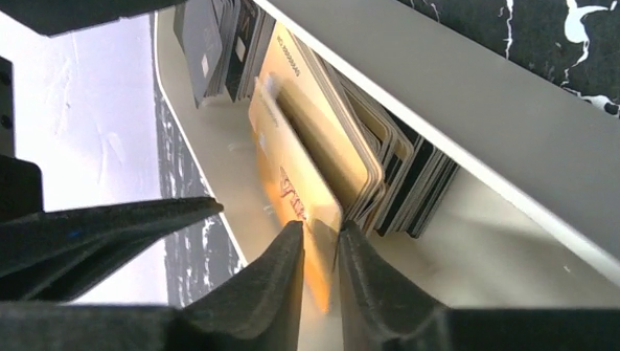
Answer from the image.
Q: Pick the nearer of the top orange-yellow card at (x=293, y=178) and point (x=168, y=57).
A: Looking at the top orange-yellow card at (x=293, y=178) and point (x=168, y=57), what sits nearer the lens is the top orange-yellow card at (x=293, y=178).
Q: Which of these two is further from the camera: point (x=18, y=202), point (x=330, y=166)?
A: Between point (x=330, y=166) and point (x=18, y=202), the one that lies farther from the camera is point (x=18, y=202).
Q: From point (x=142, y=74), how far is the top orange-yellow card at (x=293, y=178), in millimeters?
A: Measured in 3D, the distance from point (x=142, y=74) to the top orange-yellow card at (x=293, y=178) is 638 mm.
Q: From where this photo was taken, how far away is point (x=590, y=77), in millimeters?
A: From the lens, point (x=590, y=77) is about 135 mm away.
